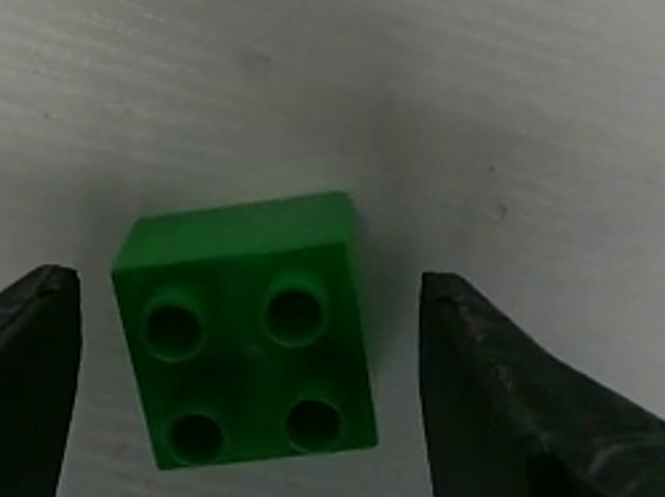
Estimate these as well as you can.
I'm about to grab the dark green lego at pixel (x=239, y=297). How wide is it (centimeters)? Reply in plain English.

Close to 3.1 centimeters.

